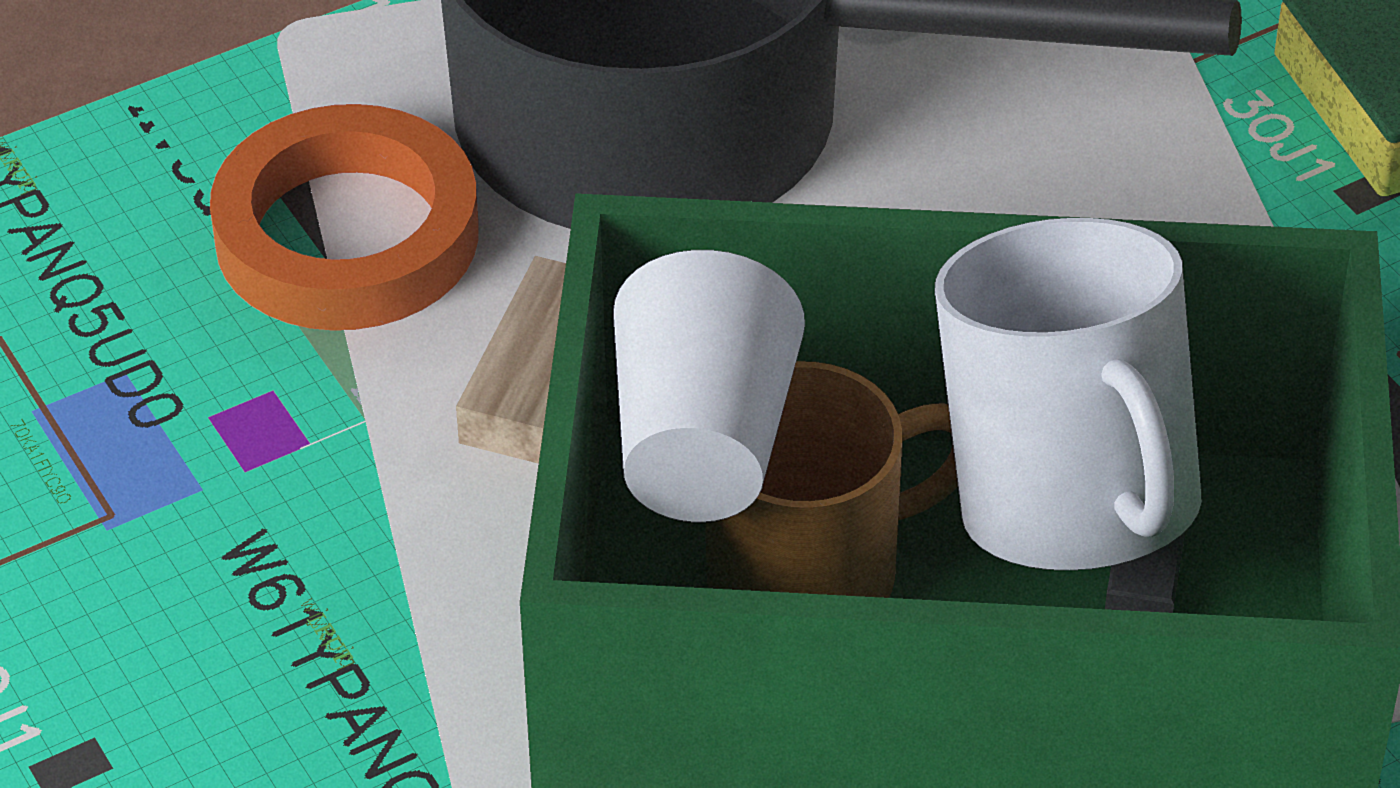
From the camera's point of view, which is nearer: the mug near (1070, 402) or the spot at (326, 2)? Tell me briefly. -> Looks like the mug near (1070, 402).
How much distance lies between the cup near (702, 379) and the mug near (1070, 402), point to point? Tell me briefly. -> Roughly 0.13 m in a straight line.
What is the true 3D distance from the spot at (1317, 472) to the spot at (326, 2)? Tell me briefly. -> About 1.71 m, straight-line.
